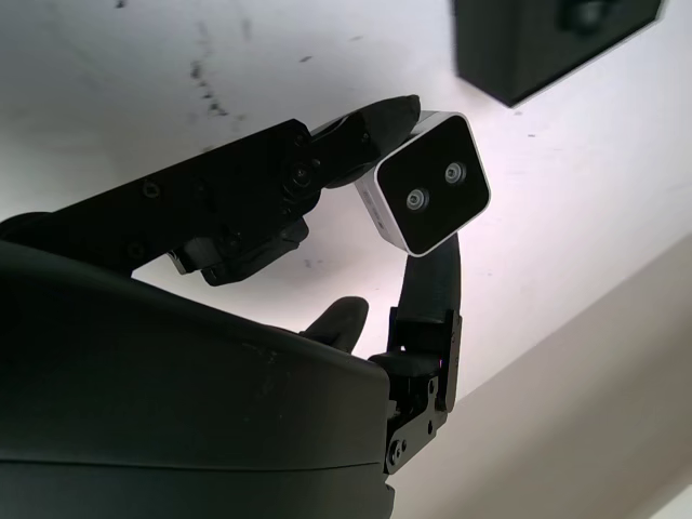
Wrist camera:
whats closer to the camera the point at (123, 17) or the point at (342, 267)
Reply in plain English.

The point at (123, 17) is the nearer one.

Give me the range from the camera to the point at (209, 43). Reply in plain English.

The point at (209, 43) sits about 0.144 meters away.

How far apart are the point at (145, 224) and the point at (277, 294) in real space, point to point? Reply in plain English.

Around 0.190 meters, point to point.

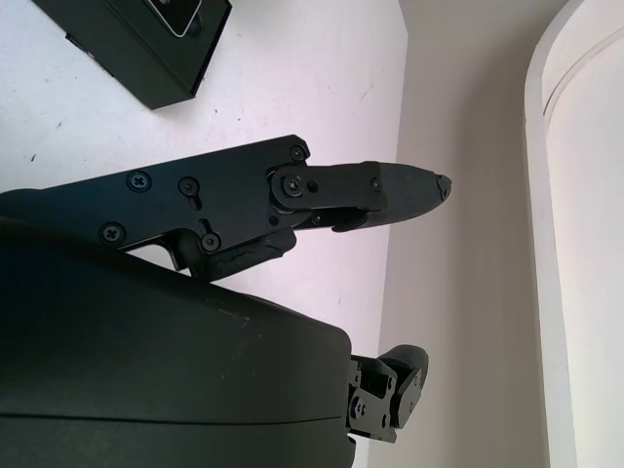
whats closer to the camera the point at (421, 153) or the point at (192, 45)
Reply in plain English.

The point at (192, 45) is the nearer one.

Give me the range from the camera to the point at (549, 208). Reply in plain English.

The point at (549, 208) sits about 0.600 meters away.

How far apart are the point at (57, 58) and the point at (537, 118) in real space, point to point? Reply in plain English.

Around 0.710 meters, point to point.

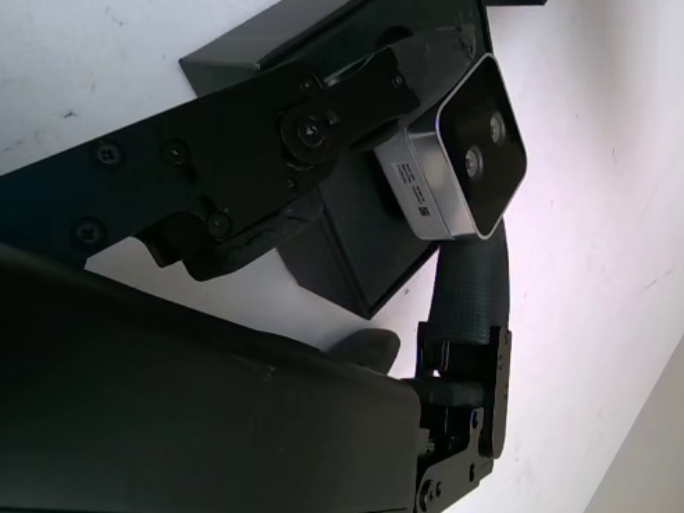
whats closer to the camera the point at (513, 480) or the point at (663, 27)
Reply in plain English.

The point at (663, 27) is the nearer one.

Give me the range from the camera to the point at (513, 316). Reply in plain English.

The point at (513, 316) sits about 0.335 meters away.

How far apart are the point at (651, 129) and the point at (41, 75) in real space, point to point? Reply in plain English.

Around 0.412 meters, point to point.

